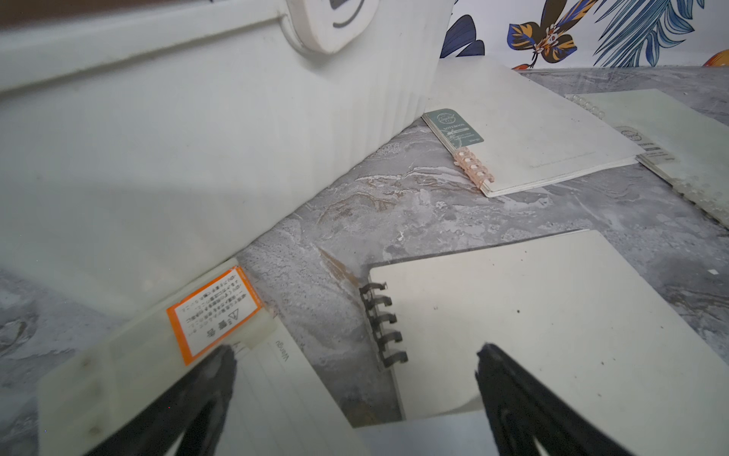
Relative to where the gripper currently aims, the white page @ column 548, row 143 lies 0.198 m to the right and 0.031 m up.
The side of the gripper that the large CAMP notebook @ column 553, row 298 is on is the right.
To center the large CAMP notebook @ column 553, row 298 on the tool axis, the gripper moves 0.127 m to the right and 0.033 m down.
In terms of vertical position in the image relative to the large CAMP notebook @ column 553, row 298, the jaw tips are further down.
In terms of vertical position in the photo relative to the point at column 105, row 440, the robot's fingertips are further up.
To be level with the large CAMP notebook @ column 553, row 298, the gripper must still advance 0.064 m.
